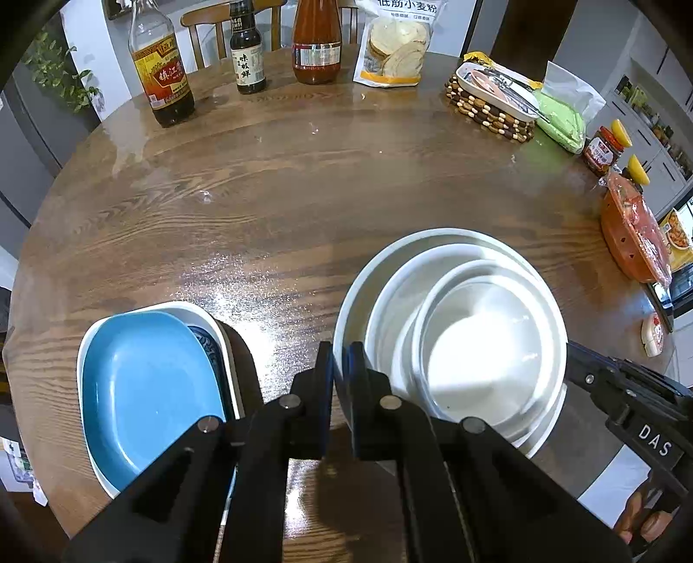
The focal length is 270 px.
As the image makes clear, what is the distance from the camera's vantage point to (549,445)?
0.461ft

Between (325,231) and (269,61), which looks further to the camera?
(269,61)

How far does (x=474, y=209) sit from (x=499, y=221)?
0.095 ft

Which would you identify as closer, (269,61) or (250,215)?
(250,215)

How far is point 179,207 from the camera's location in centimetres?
20.8

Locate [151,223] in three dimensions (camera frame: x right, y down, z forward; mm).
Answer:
(-188, -57, 199)

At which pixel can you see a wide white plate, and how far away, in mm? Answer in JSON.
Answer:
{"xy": [381, 264], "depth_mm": 128}

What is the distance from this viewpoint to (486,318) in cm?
13.6

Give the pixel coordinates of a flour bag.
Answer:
(399, 43)

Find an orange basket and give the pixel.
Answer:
(633, 234)

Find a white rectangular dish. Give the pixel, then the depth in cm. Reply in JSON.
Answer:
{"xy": [200, 314], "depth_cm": 14.3}

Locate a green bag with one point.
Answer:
(559, 121)

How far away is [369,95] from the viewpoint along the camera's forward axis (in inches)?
11.87

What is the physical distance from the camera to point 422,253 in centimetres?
12.9

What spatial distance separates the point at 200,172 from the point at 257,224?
0.346 ft

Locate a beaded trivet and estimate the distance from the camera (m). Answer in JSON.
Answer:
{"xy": [490, 113], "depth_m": 0.283}

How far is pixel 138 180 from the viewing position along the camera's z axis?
22.3 cm

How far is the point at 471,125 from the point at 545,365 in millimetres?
328

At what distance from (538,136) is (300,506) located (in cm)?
57.6

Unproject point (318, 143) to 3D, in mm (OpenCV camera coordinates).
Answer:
(-30, -145, 248)

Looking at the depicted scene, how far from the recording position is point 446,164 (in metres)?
0.250

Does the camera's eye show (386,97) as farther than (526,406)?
Yes

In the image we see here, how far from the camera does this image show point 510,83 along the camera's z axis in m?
0.285
